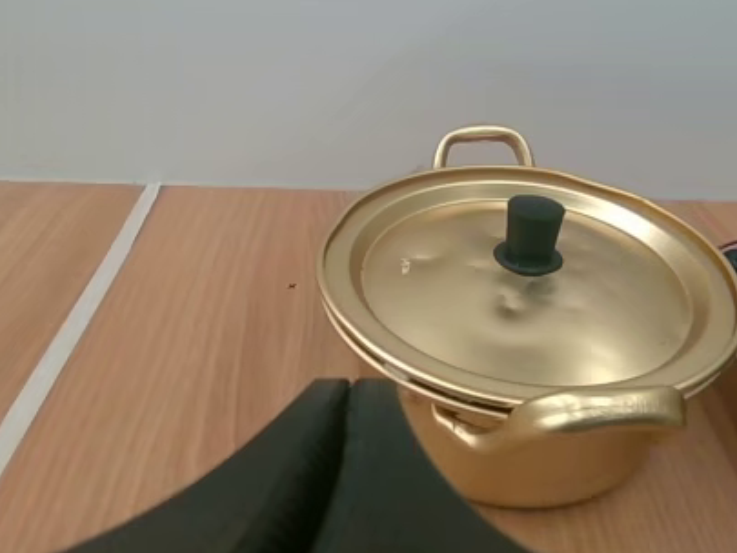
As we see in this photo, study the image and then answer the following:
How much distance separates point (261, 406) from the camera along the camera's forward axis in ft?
1.049

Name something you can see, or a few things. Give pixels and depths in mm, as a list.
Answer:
- pot lid (565,321): 252 mm

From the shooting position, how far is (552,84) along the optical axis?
1.453 ft

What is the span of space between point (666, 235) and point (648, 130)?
0.183 meters

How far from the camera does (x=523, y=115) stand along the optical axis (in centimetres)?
45.6

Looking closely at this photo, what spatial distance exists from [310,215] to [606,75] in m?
0.212

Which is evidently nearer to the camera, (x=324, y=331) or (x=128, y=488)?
(x=128, y=488)

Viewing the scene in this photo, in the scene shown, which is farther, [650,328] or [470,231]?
[470,231]

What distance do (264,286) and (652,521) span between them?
0.745ft

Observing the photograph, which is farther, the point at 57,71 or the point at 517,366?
the point at 57,71

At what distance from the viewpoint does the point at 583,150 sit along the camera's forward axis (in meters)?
0.468

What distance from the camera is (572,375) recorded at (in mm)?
234

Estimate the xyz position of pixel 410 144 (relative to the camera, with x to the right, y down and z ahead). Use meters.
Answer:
(0.028, -0.089, 0.471)

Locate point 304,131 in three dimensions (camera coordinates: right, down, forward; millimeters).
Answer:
(-41, -96, 468)

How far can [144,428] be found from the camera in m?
0.310

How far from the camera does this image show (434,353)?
0.244 metres

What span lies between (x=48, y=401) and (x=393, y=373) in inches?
6.75

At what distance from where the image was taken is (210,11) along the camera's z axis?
1.395 feet
